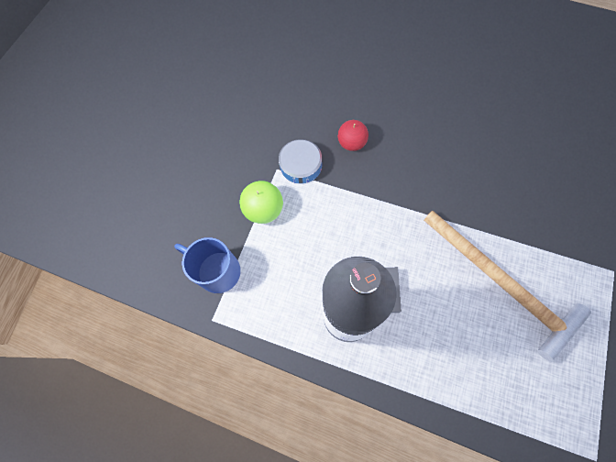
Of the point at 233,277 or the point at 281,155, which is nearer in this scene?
the point at 233,277

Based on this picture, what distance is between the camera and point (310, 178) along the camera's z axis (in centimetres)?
74.0

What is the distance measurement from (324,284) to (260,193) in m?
0.28

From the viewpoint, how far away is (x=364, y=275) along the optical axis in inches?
14.77

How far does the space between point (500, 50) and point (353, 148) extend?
1.434ft

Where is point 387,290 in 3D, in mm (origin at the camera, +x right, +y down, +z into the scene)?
(88, 66, 419)

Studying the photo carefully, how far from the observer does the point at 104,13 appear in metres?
0.94

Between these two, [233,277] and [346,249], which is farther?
[346,249]

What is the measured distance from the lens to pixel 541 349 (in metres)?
0.62

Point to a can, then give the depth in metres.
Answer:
(300, 161), 0.735 metres

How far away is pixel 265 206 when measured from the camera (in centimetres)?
67.2

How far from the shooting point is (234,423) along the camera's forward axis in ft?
4.76

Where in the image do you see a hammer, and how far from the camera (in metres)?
(517, 291), 0.644 metres

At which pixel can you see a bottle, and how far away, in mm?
[357, 298], 396 mm

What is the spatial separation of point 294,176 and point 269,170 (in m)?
0.07

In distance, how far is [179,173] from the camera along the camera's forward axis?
78.0 cm

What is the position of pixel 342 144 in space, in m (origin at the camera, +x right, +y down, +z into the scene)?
(0.069, -0.172, 0.753)

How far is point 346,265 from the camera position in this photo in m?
0.43

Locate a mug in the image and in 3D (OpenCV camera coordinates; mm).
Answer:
(210, 265), at (-180, 64, 706)

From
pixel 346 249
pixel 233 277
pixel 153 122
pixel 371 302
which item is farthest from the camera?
pixel 153 122

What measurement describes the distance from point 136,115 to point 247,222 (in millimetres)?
358
